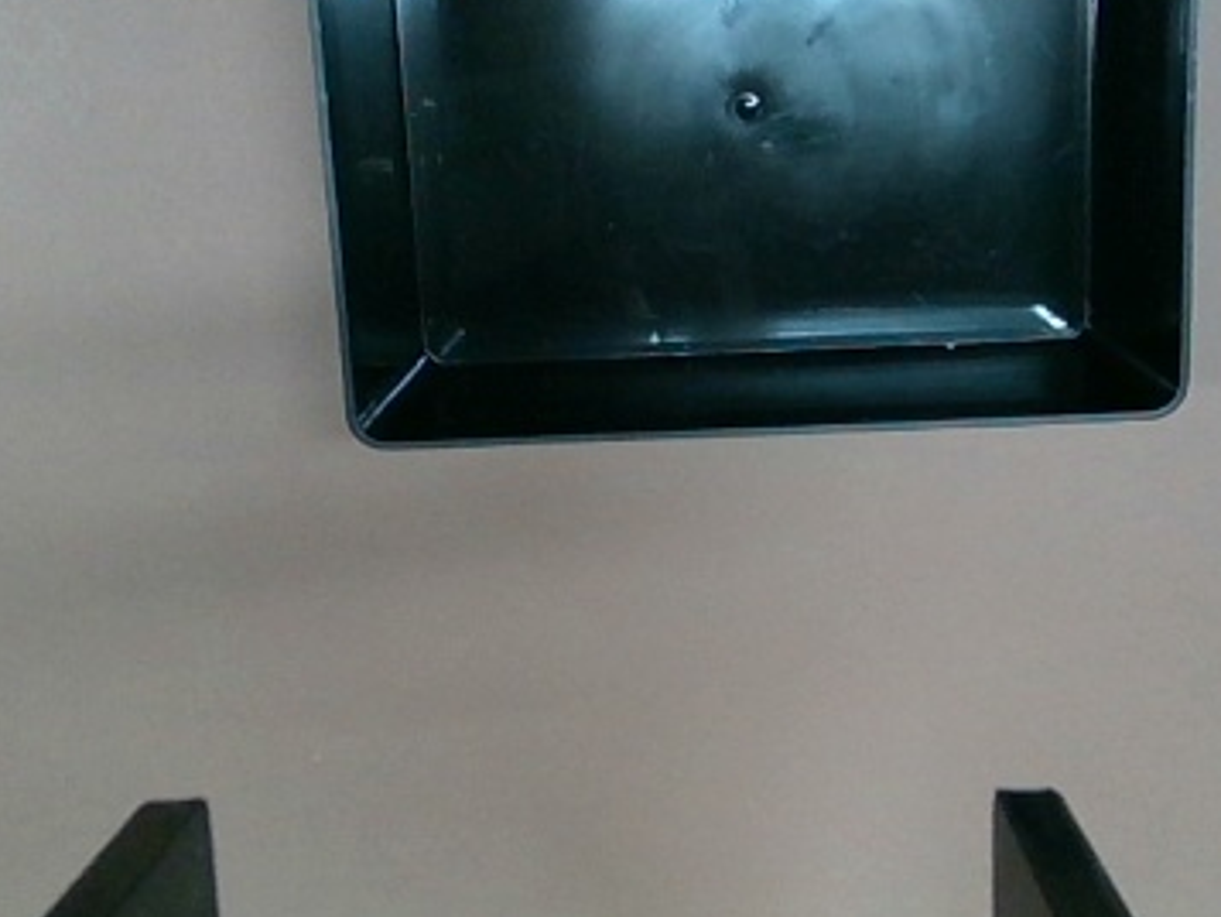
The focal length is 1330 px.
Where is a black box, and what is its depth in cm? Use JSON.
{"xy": [1147, 90], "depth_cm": 52.1}
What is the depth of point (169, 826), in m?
0.141
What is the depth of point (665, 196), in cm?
59.0
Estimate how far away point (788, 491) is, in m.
0.618
